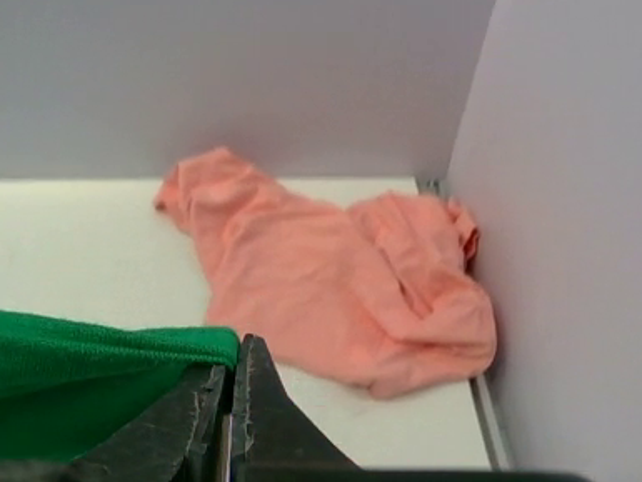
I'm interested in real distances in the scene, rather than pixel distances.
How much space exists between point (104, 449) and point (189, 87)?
75.3cm

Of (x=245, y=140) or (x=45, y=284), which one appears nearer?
(x=45, y=284)

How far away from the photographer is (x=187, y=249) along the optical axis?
0.807 m

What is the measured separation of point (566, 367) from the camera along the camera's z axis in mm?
602

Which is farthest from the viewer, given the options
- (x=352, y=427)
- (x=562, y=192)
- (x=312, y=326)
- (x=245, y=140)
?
(x=245, y=140)

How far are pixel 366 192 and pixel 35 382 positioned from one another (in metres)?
0.792

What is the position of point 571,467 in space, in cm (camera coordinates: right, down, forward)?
(21.9, 20.0, 58.9)

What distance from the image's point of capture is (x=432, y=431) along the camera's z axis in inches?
26.17

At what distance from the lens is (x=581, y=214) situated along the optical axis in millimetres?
576

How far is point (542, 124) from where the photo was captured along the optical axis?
0.646 m

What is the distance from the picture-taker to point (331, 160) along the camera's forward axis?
2.945ft

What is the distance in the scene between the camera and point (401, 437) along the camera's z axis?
0.657 m

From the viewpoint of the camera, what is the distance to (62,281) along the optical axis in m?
0.755

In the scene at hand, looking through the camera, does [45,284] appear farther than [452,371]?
Yes

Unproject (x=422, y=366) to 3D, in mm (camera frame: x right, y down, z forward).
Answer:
(105, 131, 692)

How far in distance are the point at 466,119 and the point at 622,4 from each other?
1.120 ft

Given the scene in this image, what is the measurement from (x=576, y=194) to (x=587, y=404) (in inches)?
7.02

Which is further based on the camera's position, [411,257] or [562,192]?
[411,257]

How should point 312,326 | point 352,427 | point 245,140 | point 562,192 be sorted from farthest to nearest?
point 245,140
point 312,326
point 352,427
point 562,192

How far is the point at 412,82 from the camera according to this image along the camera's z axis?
2.680ft

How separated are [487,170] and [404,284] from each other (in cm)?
16.3

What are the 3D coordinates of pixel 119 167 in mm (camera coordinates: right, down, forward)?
(-273, -99, 872)

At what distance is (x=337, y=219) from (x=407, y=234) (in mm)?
86
